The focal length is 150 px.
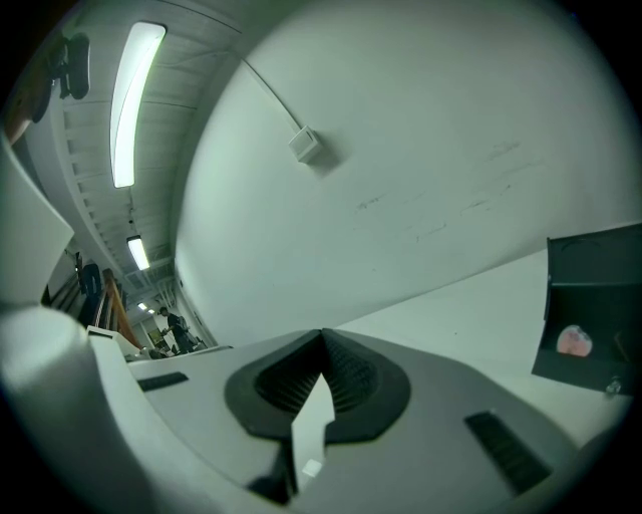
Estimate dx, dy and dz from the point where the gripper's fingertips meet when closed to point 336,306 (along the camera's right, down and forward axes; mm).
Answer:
(69, 147, 464)

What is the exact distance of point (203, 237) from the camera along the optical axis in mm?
1047

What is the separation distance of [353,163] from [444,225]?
0.30 metres

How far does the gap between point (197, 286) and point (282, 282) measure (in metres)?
1.73

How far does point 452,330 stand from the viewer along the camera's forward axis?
0.22 meters

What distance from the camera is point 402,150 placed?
315 mm

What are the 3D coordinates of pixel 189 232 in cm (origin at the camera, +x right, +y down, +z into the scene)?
(-133.4, -23.6, 123.6)

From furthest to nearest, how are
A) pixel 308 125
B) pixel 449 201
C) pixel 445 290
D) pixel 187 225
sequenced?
pixel 187 225, pixel 308 125, pixel 445 290, pixel 449 201

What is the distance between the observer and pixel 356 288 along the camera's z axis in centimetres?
50.3

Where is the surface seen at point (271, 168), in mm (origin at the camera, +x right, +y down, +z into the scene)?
(-194, -344, 529)

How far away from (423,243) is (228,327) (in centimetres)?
186.0

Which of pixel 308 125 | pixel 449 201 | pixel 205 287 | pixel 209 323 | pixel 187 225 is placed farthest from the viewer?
pixel 209 323

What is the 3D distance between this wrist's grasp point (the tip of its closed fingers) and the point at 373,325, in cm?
36.4

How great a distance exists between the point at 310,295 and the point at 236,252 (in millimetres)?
531

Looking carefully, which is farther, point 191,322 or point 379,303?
point 191,322

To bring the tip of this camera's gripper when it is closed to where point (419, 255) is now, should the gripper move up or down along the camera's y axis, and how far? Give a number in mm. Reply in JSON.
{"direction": "up", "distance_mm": 54}

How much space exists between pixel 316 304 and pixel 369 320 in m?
0.25

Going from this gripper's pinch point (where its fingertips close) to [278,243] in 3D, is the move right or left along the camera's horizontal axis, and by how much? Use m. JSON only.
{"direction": "left", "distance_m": 0.172}

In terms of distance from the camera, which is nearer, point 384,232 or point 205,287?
point 384,232

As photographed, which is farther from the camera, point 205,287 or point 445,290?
point 205,287

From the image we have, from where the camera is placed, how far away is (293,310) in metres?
0.71

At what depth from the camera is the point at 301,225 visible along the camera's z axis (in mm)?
538

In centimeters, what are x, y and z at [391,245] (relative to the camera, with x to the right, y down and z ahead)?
(20.3, -2.9, 40.8)

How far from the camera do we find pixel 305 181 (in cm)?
47.8

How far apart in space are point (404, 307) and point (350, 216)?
1.028 feet

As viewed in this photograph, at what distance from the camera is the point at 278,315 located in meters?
0.80

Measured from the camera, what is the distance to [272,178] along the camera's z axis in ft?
1.77
